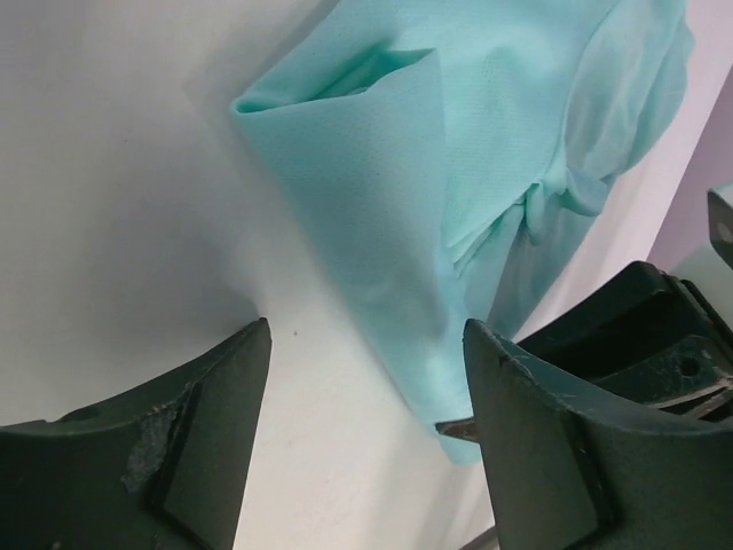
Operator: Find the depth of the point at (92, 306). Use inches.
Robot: ~4.8 in
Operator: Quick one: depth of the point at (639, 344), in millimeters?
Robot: ~208 mm
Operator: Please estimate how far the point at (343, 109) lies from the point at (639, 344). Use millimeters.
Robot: ~176 mm
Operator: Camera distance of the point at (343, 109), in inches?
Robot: ~4.9 in
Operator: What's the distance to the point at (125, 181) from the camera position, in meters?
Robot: ~0.117 m
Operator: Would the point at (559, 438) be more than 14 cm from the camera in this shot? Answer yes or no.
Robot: No
